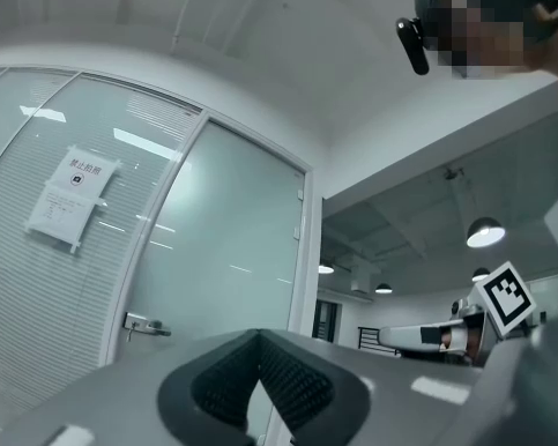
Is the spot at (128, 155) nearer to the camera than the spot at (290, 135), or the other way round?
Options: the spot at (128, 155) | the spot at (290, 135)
the spot at (128, 155)
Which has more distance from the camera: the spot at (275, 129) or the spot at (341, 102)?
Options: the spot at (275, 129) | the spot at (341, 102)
the spot at (341, 102)
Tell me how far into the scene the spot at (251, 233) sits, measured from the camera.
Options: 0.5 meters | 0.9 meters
0.9 meters
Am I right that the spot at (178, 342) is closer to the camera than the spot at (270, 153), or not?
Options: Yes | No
Yes
